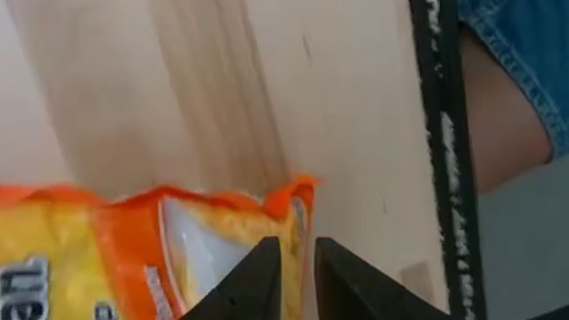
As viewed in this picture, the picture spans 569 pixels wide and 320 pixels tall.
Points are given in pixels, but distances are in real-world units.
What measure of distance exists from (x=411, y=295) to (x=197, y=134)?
0.362ft

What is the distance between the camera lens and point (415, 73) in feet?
0.598

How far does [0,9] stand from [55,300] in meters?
0.102

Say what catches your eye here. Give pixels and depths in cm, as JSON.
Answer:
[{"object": "orange-yellow noodle packet", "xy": [83, 266], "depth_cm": 13.8}]

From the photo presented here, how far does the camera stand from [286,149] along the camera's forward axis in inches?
6.77

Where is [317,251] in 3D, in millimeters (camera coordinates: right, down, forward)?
(8, 23, 99)

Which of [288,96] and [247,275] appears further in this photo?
[288,96]

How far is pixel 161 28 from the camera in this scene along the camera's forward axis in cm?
15.0

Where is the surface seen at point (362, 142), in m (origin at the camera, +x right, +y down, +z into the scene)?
(0.034, -0.007, 0.181)

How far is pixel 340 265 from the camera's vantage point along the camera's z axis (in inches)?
3.37

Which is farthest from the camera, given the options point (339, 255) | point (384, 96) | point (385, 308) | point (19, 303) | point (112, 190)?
point (384, 96)

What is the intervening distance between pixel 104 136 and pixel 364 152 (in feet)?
0.354

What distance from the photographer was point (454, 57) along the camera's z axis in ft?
0.624

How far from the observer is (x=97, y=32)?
14.4cm

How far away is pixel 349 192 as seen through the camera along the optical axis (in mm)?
184

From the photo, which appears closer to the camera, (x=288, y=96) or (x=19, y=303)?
(x=19, y=303)

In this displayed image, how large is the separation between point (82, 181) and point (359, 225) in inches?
4.73

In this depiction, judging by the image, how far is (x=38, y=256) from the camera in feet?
0.433
